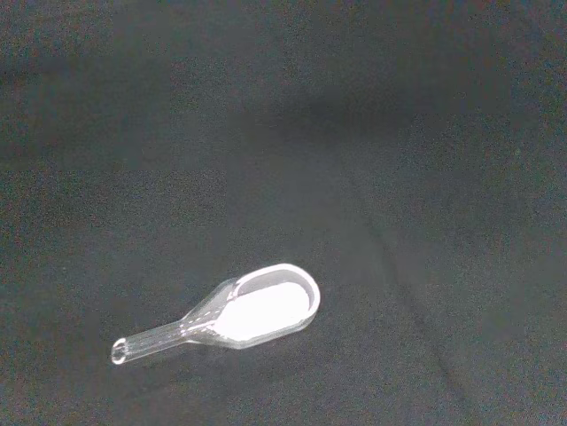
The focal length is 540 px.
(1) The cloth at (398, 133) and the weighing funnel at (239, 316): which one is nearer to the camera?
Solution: The weighing funnel.
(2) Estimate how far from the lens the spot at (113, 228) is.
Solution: Approx. 32.3 centimeters.
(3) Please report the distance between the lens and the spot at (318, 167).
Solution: Approx. 35.7 centimeters.
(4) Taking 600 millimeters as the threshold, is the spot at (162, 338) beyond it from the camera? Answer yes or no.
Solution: No.
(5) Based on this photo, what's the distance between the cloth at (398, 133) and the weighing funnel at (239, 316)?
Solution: Approx. 17.7 centimeters.
